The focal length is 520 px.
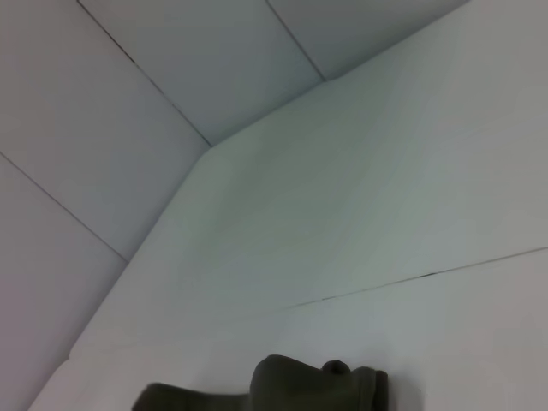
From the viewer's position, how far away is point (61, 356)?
37.11 inches

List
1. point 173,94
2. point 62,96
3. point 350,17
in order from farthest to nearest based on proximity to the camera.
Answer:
point 173,94 > point 62,96 > point 350,17

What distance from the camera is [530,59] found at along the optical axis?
0.592 metres

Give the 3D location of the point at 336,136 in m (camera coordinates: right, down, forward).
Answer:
(0.089, -0.112, 0.809)

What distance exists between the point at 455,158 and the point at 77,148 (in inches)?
31.25

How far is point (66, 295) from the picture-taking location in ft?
3.220

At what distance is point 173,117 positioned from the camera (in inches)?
49.42

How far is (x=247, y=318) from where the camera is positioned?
23.51 inches

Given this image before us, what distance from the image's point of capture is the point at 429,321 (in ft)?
1.345

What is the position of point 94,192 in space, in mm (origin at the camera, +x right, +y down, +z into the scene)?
(-379, -32, 1073)

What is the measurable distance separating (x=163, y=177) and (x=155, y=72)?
0.797ft

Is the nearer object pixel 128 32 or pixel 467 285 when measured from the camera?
pixel 467 285

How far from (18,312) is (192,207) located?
36.0cm

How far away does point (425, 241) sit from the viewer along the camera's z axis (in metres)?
0.485

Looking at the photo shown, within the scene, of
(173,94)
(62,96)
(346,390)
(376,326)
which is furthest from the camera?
(173,94)

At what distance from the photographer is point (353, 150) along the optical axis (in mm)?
733

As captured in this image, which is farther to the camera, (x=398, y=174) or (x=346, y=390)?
(x=398, y=174)

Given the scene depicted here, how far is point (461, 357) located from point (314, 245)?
271 millimetres

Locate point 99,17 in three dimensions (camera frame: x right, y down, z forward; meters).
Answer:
(-0.392, -0.417, 1.146)

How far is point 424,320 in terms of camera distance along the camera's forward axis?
16.34 inches

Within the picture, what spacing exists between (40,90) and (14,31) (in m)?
0.123

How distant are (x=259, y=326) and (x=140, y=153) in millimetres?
716

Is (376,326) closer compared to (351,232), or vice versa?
(376,326)
